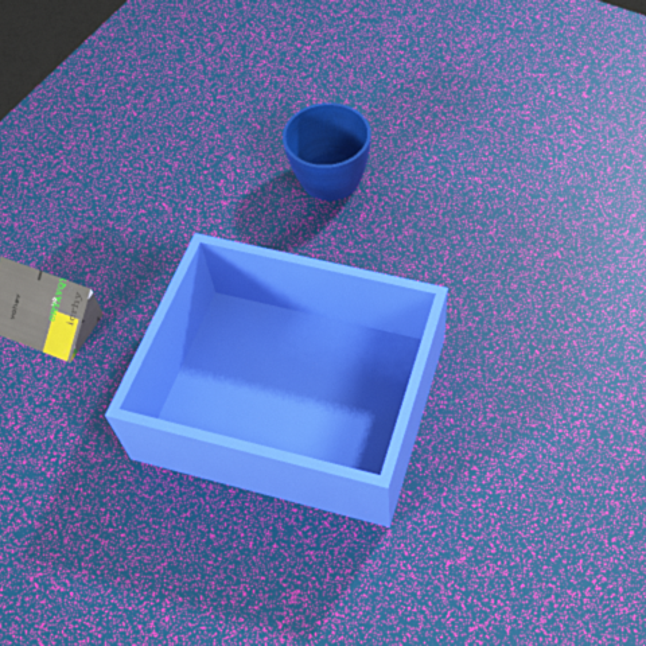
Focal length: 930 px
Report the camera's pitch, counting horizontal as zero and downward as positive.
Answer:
57°
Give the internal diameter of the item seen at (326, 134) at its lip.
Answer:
0.068 m
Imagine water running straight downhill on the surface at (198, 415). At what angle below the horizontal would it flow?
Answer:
0°
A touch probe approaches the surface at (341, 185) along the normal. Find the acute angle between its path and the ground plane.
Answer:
13°
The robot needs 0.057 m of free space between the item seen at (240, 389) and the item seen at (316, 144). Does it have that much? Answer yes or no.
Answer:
yes
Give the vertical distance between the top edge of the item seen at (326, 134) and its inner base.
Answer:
0.049 m
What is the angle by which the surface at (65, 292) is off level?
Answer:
37°
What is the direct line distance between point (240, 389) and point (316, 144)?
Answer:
0.242 m
